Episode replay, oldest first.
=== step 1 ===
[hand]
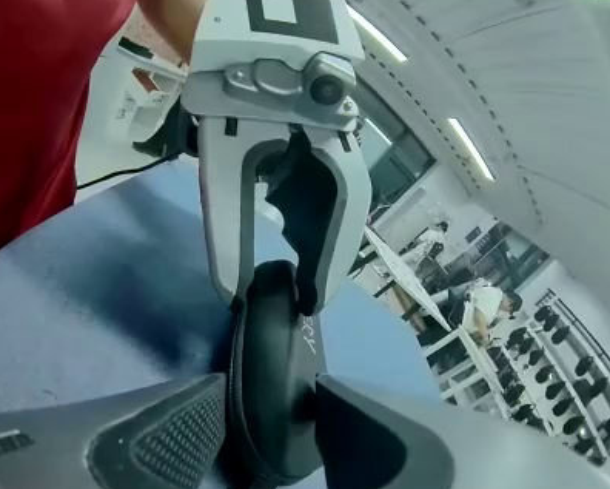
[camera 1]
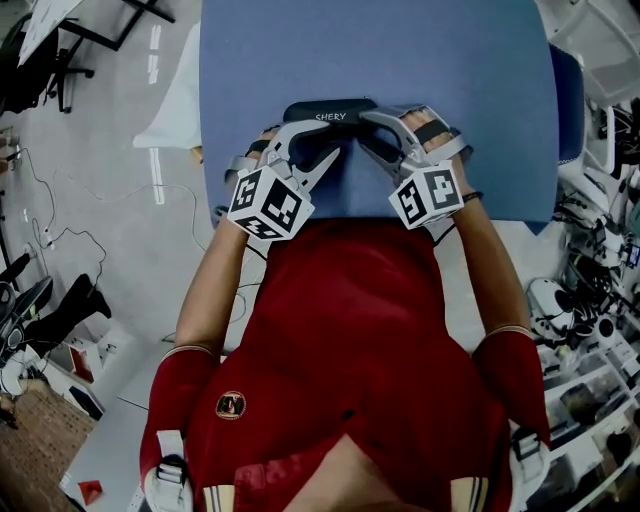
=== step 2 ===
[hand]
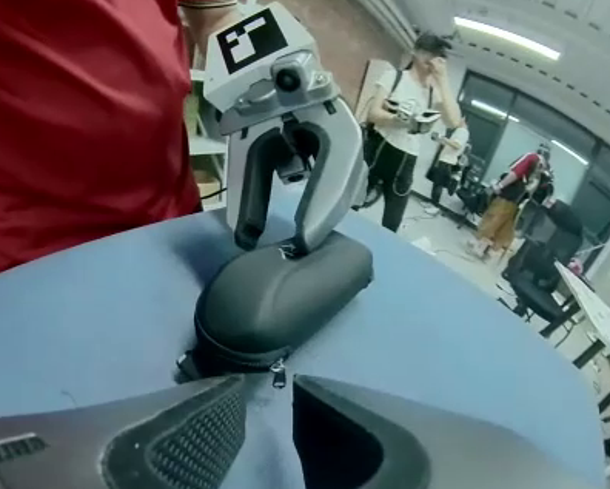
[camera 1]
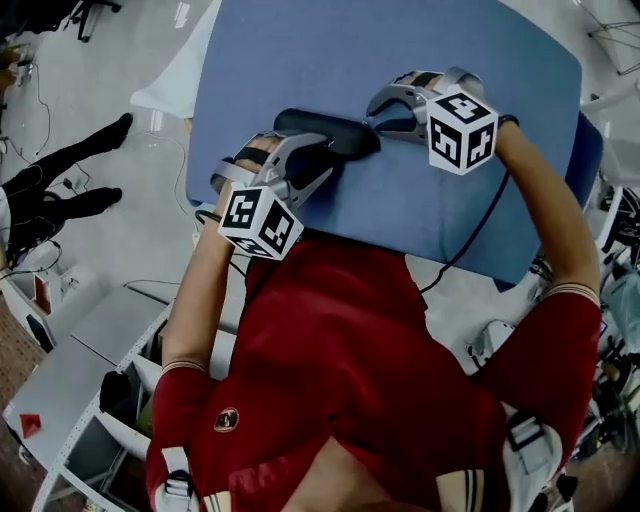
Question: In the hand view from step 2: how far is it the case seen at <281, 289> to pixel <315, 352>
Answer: 7.2 cm

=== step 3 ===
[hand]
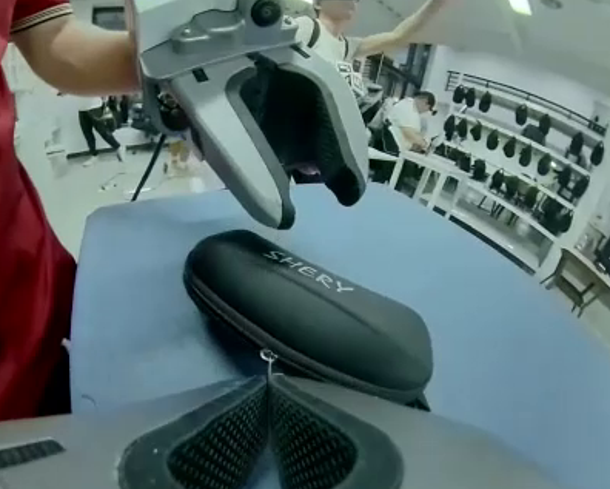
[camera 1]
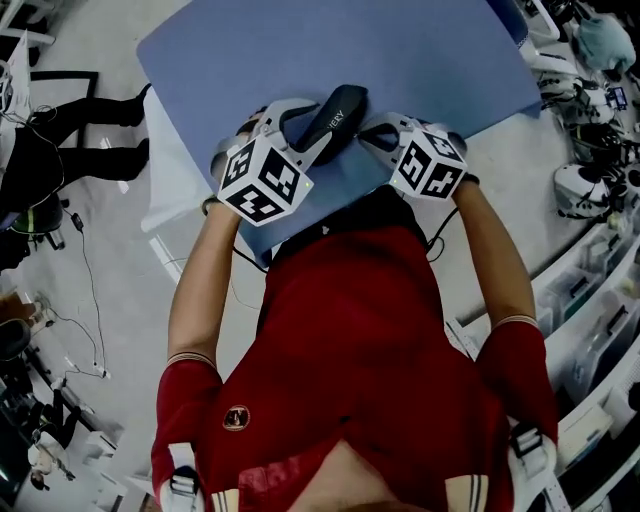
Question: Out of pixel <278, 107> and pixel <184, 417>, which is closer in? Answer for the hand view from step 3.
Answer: Pixel <184, 417> is nearer.

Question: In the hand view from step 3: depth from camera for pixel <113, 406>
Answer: Around 9.7 cm.

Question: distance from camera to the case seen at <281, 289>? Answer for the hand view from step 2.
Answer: Roughly 11.1 cm from the viewpoint.

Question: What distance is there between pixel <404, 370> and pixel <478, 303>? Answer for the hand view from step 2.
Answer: My estimate is 18.4 cm.

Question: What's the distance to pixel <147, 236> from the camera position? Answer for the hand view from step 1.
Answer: Depth: 17.5 cm.

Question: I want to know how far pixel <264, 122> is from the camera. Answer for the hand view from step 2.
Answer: It's roughly 16.0 cm from the lens.

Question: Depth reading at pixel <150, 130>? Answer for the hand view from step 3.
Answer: It's roughly 332.5 cm from the lens.

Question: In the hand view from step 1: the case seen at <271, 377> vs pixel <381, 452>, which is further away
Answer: Looks like the case seen at <271, 377>.

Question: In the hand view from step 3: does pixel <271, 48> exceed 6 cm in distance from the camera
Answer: Yes

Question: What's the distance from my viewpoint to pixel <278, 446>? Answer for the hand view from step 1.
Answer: Estimated at 8.8 cm.

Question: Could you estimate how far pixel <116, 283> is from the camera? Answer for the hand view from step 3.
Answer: It's roughly 16.2 cm from the lens.

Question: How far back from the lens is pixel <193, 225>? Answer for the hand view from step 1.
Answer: Approximately 23.6 cm.

